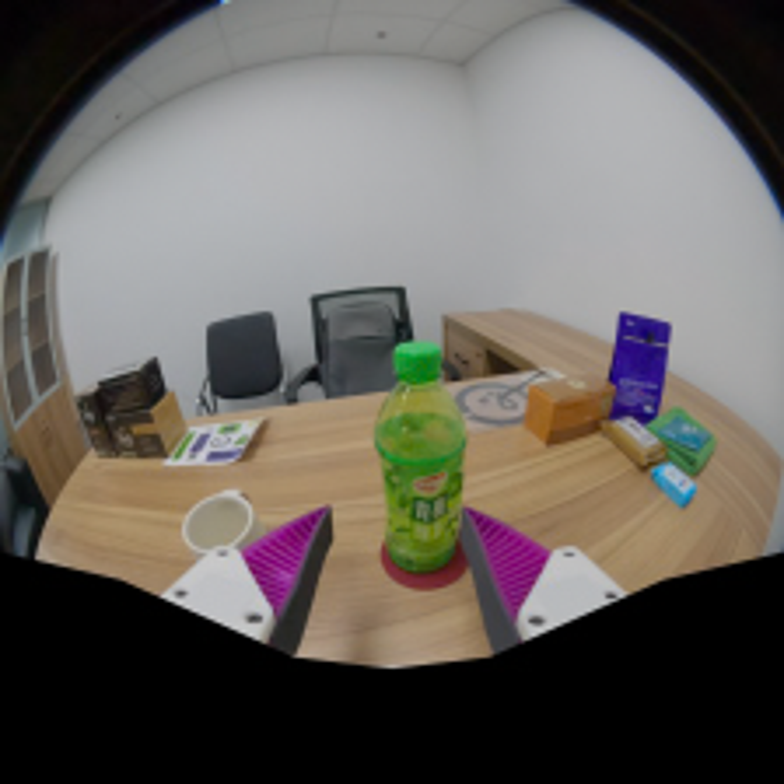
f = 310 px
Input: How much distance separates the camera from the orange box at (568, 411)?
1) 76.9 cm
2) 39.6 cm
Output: 2
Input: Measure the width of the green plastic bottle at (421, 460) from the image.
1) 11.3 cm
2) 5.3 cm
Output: 2
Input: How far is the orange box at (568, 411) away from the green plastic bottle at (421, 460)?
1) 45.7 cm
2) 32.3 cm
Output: 2
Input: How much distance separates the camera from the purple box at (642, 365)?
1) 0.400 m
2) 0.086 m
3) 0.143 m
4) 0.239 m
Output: 1
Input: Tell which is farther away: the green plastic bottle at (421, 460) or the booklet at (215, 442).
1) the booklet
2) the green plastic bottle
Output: 1
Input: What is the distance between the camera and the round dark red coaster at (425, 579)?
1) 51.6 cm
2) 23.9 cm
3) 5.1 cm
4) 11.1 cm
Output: 2
